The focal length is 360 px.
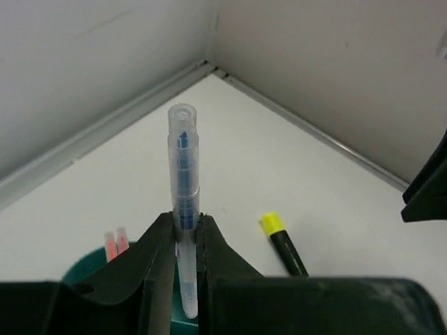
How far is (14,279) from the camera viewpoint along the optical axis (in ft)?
1.30

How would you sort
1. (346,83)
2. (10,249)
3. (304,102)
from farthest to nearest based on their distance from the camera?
(304,102), (346,83), (10,249)

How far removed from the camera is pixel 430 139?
70.4 cm

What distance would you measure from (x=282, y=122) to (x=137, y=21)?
1.078ft

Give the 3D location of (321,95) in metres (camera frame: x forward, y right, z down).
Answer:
(0.772, 0.205, -0.150)

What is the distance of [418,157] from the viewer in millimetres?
736

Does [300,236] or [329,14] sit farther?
[329,14]

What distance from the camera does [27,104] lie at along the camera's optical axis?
1.594 feet

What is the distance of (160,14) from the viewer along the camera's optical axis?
63.2 cm

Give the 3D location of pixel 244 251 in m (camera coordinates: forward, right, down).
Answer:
(0.503, 0.028, 0.119)

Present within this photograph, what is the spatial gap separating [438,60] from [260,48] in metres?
0.33

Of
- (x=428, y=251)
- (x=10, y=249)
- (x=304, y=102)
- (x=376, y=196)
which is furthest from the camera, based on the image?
(x=304, y=102)

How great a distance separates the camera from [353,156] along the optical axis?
714 mm

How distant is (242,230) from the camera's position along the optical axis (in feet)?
1.73

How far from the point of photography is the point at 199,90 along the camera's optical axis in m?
0.72

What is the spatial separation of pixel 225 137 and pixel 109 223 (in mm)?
268

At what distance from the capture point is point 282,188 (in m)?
0.60

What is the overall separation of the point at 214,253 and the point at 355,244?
519 mm

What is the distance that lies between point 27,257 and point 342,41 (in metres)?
0.64

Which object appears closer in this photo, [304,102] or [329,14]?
[329,14]

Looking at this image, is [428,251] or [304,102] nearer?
[428,251]

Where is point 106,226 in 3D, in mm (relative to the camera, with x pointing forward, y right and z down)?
(473, -158, 80)

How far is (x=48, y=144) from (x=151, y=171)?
0.17m
